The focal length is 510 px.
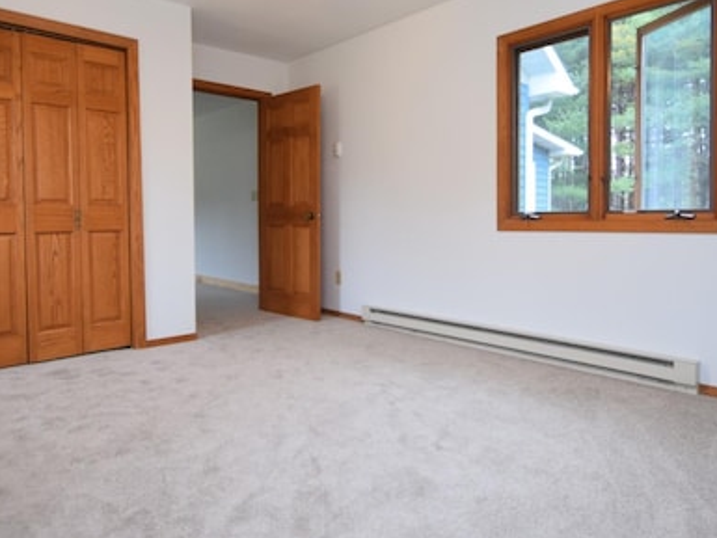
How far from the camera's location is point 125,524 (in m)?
1.59

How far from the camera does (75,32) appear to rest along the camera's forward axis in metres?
3.36

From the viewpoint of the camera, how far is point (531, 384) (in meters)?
2.86

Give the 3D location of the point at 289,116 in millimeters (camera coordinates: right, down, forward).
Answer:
(-655, -1471, 4819)

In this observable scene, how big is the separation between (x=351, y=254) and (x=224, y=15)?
2262mm

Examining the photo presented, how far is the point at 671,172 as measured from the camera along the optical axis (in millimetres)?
2786

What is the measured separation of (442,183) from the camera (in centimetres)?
394

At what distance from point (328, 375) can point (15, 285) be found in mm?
2073

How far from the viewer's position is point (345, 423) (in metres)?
2.34

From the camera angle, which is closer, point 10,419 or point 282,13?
point 10,419

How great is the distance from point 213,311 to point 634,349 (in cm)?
388

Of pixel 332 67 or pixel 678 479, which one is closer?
pixel 678 479

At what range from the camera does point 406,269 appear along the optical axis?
4.25 m

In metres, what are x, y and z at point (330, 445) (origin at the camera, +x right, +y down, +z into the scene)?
(-0.11, 0.71, 2.11)

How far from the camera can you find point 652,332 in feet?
9.35

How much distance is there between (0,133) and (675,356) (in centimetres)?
415

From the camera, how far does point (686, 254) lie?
269cm

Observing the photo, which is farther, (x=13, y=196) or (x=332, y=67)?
(x=332, y=67)

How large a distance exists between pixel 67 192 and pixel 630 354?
12.0 ft

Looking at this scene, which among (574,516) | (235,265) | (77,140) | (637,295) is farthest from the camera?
(235,265)

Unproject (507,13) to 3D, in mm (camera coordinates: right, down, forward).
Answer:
(1020, -1749, 3372)

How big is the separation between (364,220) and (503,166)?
1.49 meters

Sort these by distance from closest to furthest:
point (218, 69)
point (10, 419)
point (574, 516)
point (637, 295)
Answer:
1. point (574, 516)
2. point (10, 419)
3. point (637, 295)
4. point (218, 69)
